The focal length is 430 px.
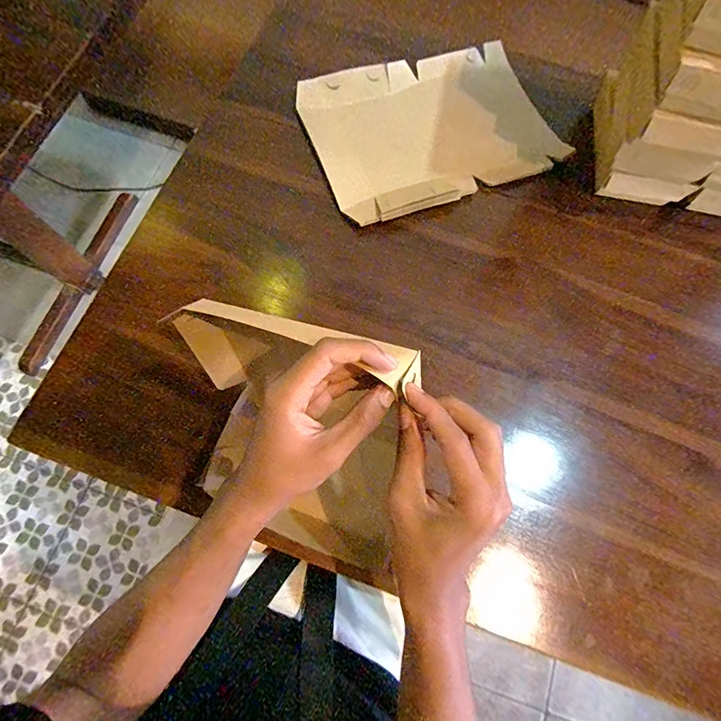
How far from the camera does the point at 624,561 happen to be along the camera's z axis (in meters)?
0.448

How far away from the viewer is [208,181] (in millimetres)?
528

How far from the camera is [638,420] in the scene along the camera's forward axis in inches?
19.25

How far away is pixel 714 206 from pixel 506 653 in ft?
3.483

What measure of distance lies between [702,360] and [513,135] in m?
0.378

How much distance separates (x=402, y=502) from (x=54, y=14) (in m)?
0.745

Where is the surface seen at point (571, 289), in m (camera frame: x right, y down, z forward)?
(0.266, -0.089, 0.538)

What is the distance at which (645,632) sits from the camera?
0.410 m

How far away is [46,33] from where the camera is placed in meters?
0.563

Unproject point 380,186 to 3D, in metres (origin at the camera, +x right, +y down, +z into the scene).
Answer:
(0.026, -0.226, 0.556)

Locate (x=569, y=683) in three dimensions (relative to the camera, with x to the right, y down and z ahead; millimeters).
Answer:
(500, 773, 1025)

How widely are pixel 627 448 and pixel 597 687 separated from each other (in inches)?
37.11

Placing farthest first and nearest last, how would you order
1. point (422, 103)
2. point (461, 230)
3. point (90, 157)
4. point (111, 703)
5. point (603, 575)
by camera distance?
point (90, 157) > point (422, 103) > point (461, 230) > point (603, 575) > point (111, 703)

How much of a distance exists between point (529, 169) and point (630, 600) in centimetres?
52.0

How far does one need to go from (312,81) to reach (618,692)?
145.9 centimetres

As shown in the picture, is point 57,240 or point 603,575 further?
point 57,240

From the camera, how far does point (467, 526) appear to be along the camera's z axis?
0.850ft

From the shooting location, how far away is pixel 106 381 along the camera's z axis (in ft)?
1.538

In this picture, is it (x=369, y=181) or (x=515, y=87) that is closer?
(x=369, y=181)

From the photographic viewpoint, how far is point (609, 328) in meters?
0.522

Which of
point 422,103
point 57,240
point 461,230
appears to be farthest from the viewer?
point 57,240

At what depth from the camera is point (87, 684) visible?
29.9cm

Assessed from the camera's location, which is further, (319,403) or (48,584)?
(48,584)
